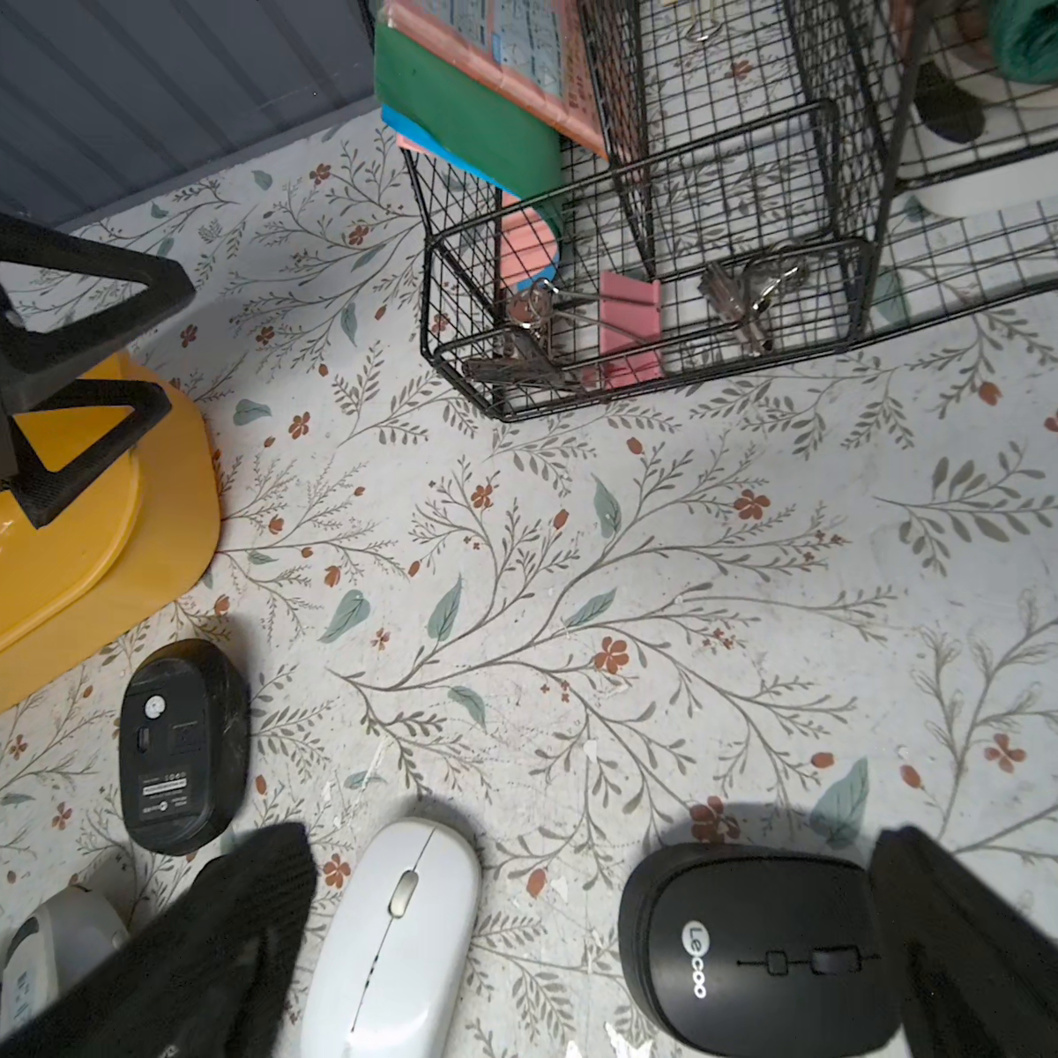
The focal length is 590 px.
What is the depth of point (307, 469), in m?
0.36
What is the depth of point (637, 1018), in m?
0.23
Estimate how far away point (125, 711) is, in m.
0.31
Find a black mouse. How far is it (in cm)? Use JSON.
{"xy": [759, 942], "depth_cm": 20.3}
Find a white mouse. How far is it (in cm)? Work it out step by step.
Location: (398, 935)
Endpoints: (328, 929), (464, 963)
Size in pixels = √((464 - 328)² + (963 - 929)²) = 140 px
Physical size ≈ 6.1 cm
Depth = focal length · physical size / size in pixels = 590 · 6.1 / 140 = 25.7 cm
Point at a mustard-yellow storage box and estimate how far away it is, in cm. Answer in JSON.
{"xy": [4, 597], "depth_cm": 41.4}
